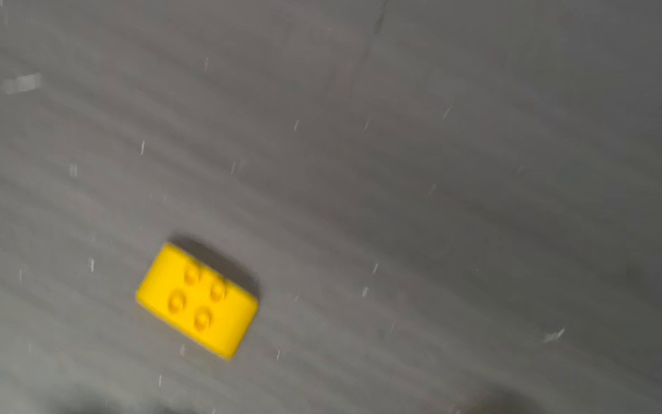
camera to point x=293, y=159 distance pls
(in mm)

290

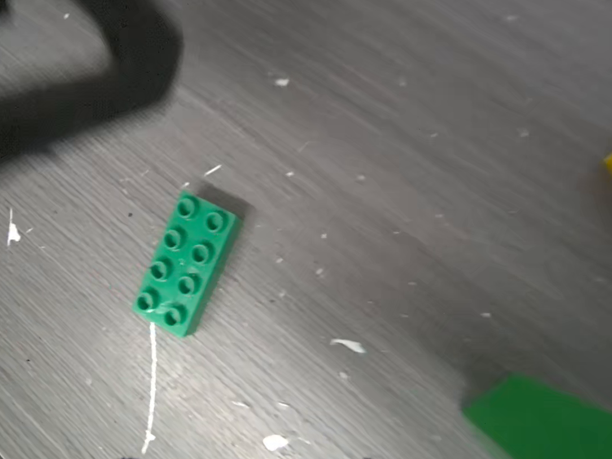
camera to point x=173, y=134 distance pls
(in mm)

208

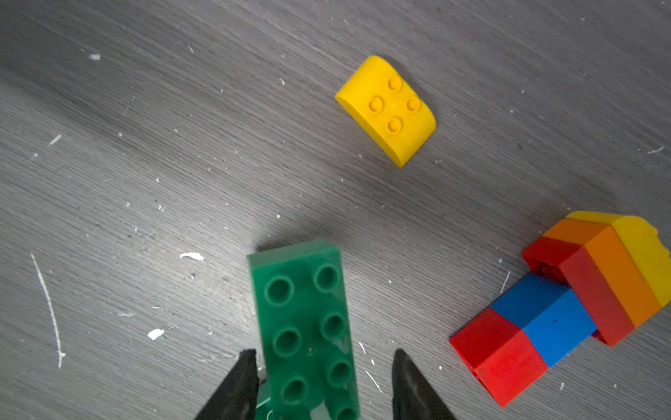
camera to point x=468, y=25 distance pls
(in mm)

174

